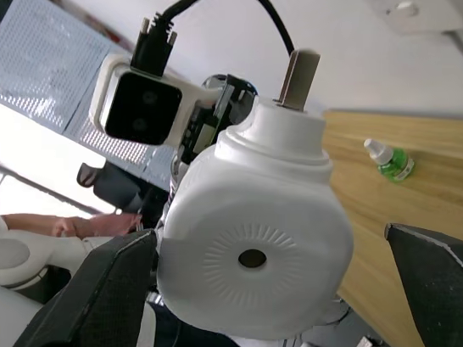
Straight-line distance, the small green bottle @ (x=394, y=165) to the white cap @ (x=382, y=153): 3.2 centimetres.
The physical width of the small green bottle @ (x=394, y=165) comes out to 4.3 centimetres.
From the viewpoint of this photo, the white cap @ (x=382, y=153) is 50.0 centimetres away.
